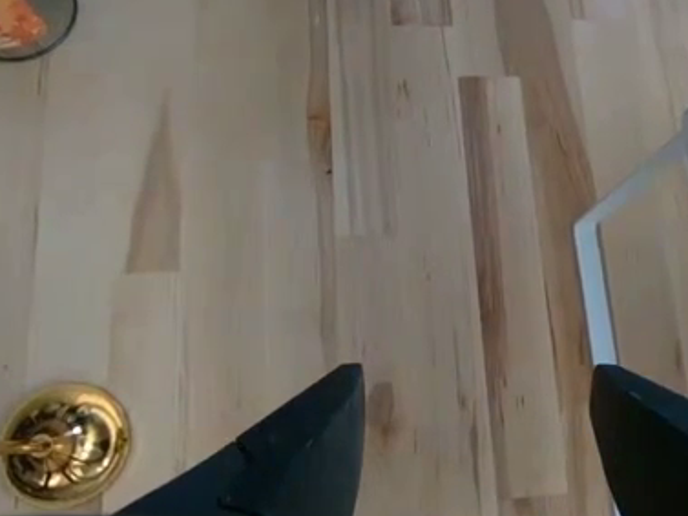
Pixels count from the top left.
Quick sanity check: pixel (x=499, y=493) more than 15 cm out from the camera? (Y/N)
Y.
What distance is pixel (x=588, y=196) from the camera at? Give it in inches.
15.0 in.
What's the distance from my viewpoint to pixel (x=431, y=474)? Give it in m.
0.338 m.
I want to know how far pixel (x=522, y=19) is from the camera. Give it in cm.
41.9 cm.
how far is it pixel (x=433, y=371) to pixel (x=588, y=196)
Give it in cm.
15.9 cm.
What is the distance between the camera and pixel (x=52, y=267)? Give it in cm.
37.9 cm.
